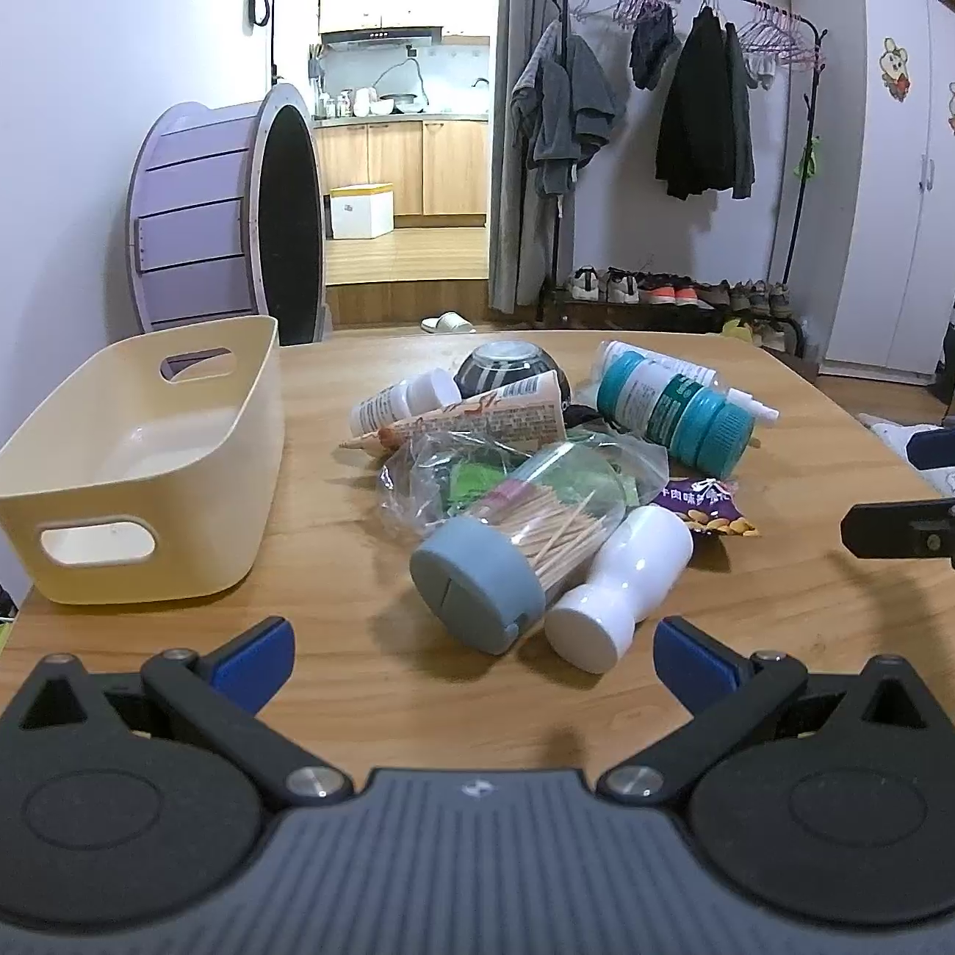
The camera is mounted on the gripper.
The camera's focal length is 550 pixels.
Query: Whats the length of the toothpick jar
Use inches. Round it.
Result: Around 4 inches long.
Query: Identify whichever of the small white bottle and the clothes rack lies farther from the camera.
Result: I think the clothes rack.
Query: Given the shoe shelf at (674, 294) and the toothpick jar, return the one closer to the camera.
Result: The toothpick jar sits closer.
